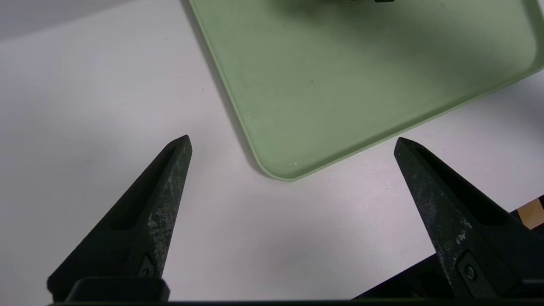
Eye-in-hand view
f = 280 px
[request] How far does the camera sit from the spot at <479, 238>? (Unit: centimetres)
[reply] Somewhere near 7.3 cm.
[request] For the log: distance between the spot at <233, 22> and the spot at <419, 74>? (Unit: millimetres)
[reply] Just about 213 mm.
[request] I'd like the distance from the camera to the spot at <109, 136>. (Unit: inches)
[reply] Close to 10.3 in.
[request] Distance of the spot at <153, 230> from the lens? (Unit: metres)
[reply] Depth: 0.082 m.
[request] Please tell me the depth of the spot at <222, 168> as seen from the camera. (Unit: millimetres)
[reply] About 275 mm from the camera.
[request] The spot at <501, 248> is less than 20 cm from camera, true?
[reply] yes
